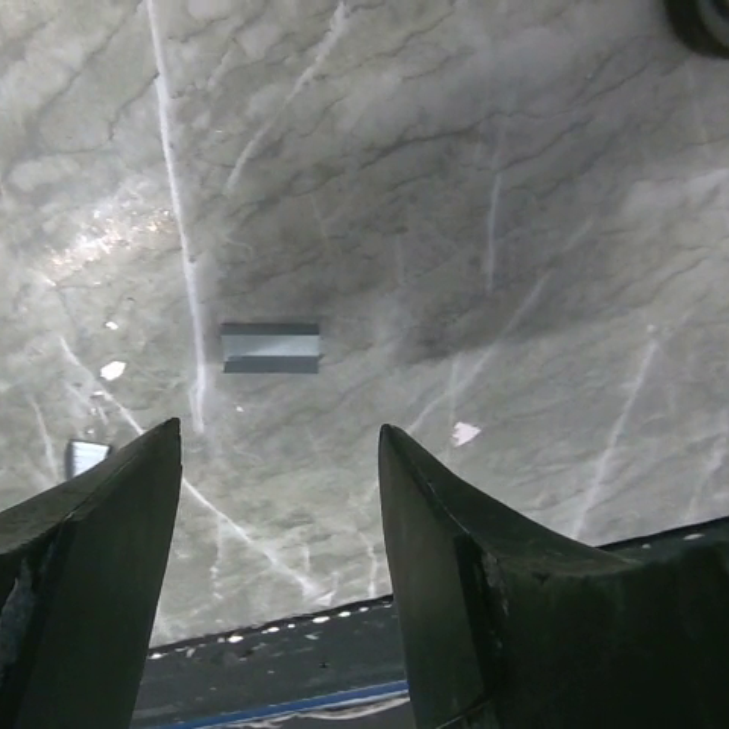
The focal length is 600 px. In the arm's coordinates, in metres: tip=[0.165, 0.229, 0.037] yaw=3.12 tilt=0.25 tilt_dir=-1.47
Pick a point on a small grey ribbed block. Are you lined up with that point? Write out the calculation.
Small grey ribbed block: pixel (255, 348)
Spot straight below the gripper: (284, 371)
Error right in the image ≈ -0.007 m
Error up in the image ≈ 0.008 m
Image right, in the arm's axes = (cos(yaw), sin(yaw)) = (cos(3.12), sin(3.12)) = (-1.000, 0.022)
Image up, in the arm's axes = (-sin(yaw), cos(yaw)) = (-0.022, -1.000)
Move = error right · image right + error up · image up = -0.007 · (-1.000, 0.022) + 0.008 · (-0.022, -1.000) = (0.007, -0.008) m
Goal = tip + move = (0.165, 0.229) + (0.007, -0.008) = (0.172, 0.221) m
Distance to move = √(0.007² + (-0.008)²) = 0.011 m
Lined up (within 0.02 m)? 0.011 < 0.02, so yes
